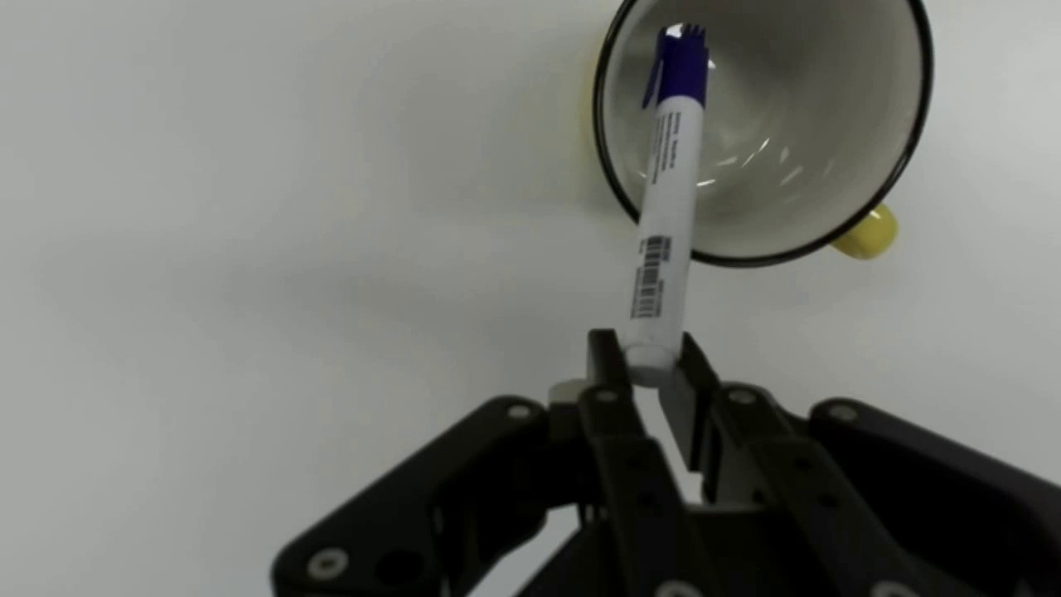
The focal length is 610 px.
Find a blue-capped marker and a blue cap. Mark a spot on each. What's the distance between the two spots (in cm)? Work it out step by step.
Blue-capped marker: pixel (650, 334), depth ≈ 15.6 cm
Blue cap: pixel (680, 65), depth ≈ 19.1 cm
Offset across the image ≈ 8.4 cm
Depth offset = 19.1 − 15.6 = 3.5 cm
Total distance = √(offset across the image² + depth offset²) = √(8.4² + 3.5²) = 9.1 cm
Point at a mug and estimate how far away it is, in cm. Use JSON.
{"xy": [819, 69], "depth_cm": 21.9}
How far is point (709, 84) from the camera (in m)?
0.245
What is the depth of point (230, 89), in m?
0.249
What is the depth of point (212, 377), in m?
0.289
